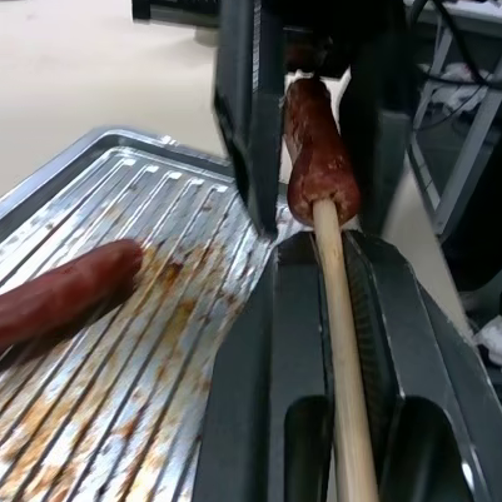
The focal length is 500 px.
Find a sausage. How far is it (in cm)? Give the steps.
Location: (46, 302)
Opposite edges: (3, 295), (23, 339)
Size in the image = √((23 − 3)² + (339 − 295)²) = 48 px
True size ≈ 1.5 cm
Distance = focal length × true size ÷ size in the image = 500 × 1.5 ÷ 48 = 15.6 cm
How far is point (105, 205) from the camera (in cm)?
22.2
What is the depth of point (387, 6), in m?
0.135
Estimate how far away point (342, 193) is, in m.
0.107
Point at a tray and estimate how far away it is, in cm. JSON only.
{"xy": [80, 421], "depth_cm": 14.1}
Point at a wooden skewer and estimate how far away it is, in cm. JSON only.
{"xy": [349, 476], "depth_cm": 6.1}
